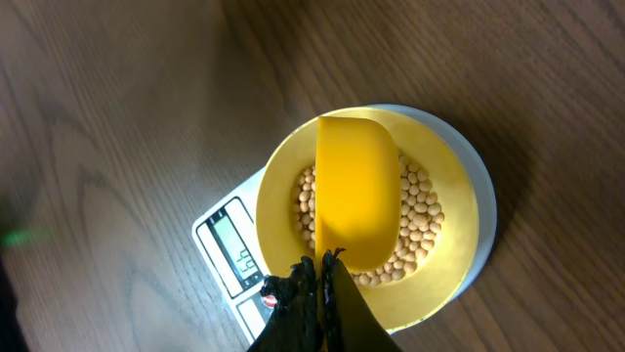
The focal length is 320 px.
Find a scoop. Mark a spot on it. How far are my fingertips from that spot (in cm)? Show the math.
Where the fingertips would meet: pixel (308, 290), depth ≈ 9.5 cm
Scoop: pixel (358, 192), depth ≈ 11.6 cm
Ahead = object depth - fingertip depth = 11.6 - 9.5 = 2.1 cm
Right of the fingertips ≈ 1.8 cm
Down from the fingertips ≈ -2.8 cm
Straight-line distance = √(ahead² + right² + down²) = √(2.1² + 1.8² + (-2.8)²) = 3.9 cm
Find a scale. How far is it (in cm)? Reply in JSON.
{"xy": [225, 229], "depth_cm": 26.1}
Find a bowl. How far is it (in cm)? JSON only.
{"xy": [404, 299], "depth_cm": 17.7}
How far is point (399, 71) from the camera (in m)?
0.25
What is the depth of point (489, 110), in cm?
22.9
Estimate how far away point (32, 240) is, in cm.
34.5
